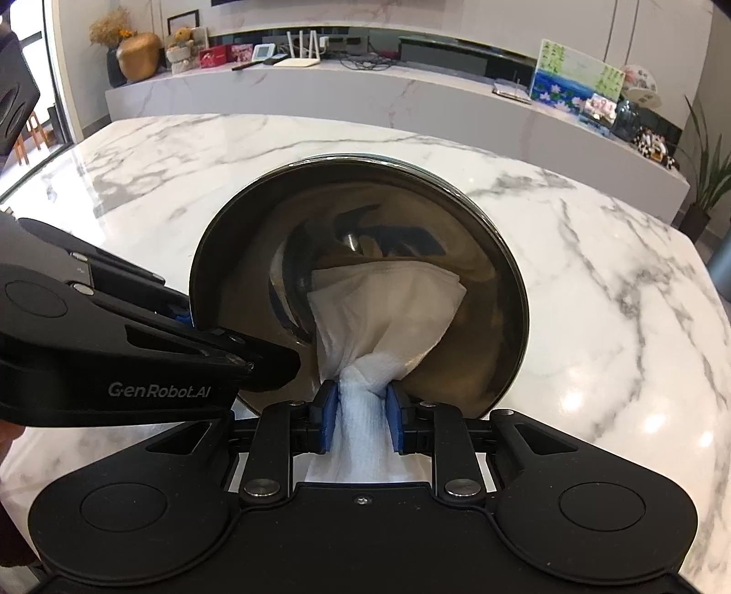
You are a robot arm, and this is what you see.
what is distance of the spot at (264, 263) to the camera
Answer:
Close to 122 mm.
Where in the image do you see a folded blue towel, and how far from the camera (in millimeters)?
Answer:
There isn't a folded blue towel in this view.
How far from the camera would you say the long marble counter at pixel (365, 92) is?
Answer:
Depth: 1188 mm.
